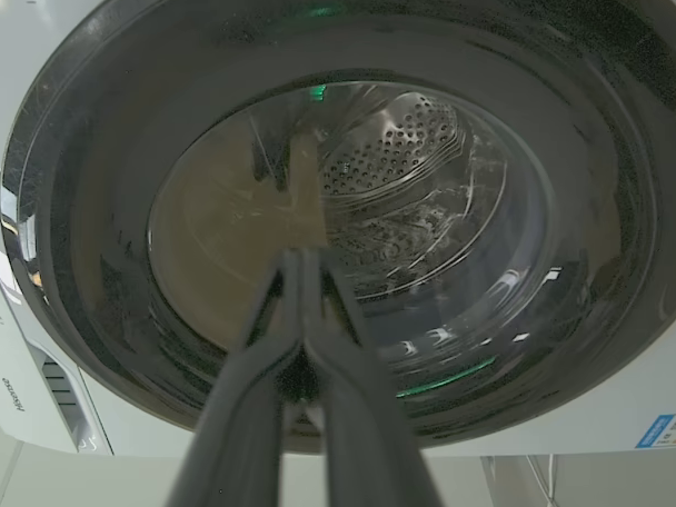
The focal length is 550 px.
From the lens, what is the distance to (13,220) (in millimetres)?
337

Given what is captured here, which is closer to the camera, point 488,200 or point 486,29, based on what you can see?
point 486,29

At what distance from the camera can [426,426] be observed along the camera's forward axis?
528mm

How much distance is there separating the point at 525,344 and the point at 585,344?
47 millimetres

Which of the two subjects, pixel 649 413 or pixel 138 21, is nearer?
pixel 138 21

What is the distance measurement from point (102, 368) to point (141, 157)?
0.684 feet

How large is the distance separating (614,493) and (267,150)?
913 mm

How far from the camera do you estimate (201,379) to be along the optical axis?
0.477 metres

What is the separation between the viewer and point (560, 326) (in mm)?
462

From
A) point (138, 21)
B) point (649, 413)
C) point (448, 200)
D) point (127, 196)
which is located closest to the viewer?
point (138, 21)

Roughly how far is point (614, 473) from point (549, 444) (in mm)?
448

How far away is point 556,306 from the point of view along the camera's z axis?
453 mm

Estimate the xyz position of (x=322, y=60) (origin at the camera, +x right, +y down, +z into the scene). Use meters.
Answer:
(-0.009, -0.105, 0.293)

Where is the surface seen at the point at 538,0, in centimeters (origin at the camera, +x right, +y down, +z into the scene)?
(10.4, -13.2, 28.6)

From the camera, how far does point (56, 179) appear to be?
318mm

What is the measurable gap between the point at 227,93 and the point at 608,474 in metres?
0.984

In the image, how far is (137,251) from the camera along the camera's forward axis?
38.8 cm

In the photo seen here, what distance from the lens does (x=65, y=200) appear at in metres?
0.331

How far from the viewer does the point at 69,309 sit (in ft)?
1.293

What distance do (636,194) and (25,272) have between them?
1.368 ft

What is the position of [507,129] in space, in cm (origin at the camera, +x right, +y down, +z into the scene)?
(10.5, -7.8, 34.9)

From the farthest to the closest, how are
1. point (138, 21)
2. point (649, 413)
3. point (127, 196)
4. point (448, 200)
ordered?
point (649, 413), point (448, 200), point (127, 196), point (138, 21)
